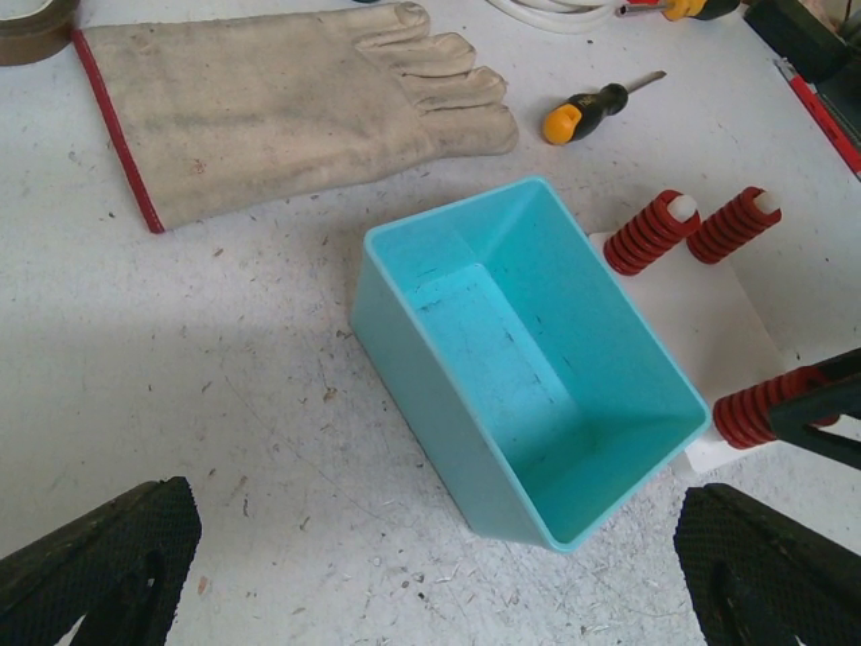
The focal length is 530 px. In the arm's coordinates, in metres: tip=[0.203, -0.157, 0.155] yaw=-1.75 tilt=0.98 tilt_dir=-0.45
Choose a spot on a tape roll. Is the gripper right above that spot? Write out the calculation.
Tape roll: at (34, 37)
Going straight down, the gripper lands at: (316, 563)
Error right in the image ≈ -0.166 m
Error up in the image ≈ 0.232 m
Image right, in the arm's axes = (cos(yaw), sin(yaw)) = (cos(-1.75), sin(-1.75)) = (-0.178, -0.984)
Image up, in the arm's axes = (-sin(yaw), cos(yaw)) = (0.984, -0.178)
Move = error right × image right + error up × image up = -0.166 × (-0.178, -0.984) + 0.232 × (0.984, -0.178) = (0.258, 0.122) m
New position = tip + move = (0.203, -0.157) + (0.258, 0.122) = (0.461, -0.035) m
Length of the move = √(0.258² + 0.122²) = 0.285 m
Lined up (within 0.02 m)? 0.285 ≥ 0.02, so no
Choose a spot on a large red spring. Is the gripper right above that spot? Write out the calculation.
Large red spring: at (655, 229)
Going straight down, the gripper lands at: (316, 563)
Error right in the image ≈ 0.171 m
Error up in the image ≈ 0.180 m
Image right, in the arm's axes = (cos(yaw), sin(yaw)) = (cos(-1.75), sin(-1.75)) = (-0.178, -0.984)
Image up, in the arm's axes = (-sin(yaw), cos(yaw)) = (0.984, -0.178)
Move = error right × image right + error up × image up = 0.171 × (-0.178, -0.984) + 0.180 × (0.984, -0.178) = (0.147, -0.200) m
New position = tip + move = (0.203, -0.157) + (0.147, -0.200) = (0.350, -0.357) m
Length of the move = √(0.147² + (-0.200)²) = 0.248 m
Lined up (within 0.02 m)? 0.248 ≥ 0.02, so no
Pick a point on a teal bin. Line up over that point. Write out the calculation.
Teal bin: at (542, 397)
Going straight down, the gripper lands at: (316, 563)
Error right in the image ≈ 0.114 m
Error up in the image ≈ 0.087 m
Image right, in the arm's axes = (cos(yaw), sin(yaw)) = (cos(-1.75), sin(-1.75)) = (-0.178, -0.984)
Image up, in the arm's axes = (-sin(yaw), cos(yaw)) = (0.984, -0.178)
Move = error right × image right + error up × image up = 0.114 × (-0.178, -0.984) + 0.087 × (0.984, -0.178) = (0.065, -0.128) m
New position = tip + move = (0.203, -0.157) + (0.065, -0.128) = (0.268, -0.285) m
Length of the move = √(0.065² + (-0.128)²) = 0.144 m
Lined up to begin with (within 0.02 m)? 0.144 ≥ 0.02, so no
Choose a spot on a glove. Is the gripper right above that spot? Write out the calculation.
Glove: at (232, 115)
Going straight down, the gripper lands at: (316, 563)
Error right in the image ≈ -0.072 m
Error up in the image ≈ 0.216 m
Image right, in the arm's axes = (cos(yaw), sin(yaw)) = (cos(-1.75), sin(-1.75)) = (-0.178, -0.984)
Image up, in the arm's axes = (-sin(yaw), cos(yaw)) = (0.984, -0.178)
Move = error right × image right + error up × image up = -0.072 × (-0.178, -0.984) + 0.216 × (0.984, -0.178) = (0.225, 0.032) m
New position = tip + move = (0.203, -0.157) + (0.225, 0.032) = (0.428, -0.125) m
Length of the move = √(0.225² + 0.032²) = 0.227 m
Lined up (within 0.02 m)? 0.227 ≥ 0.02, so no
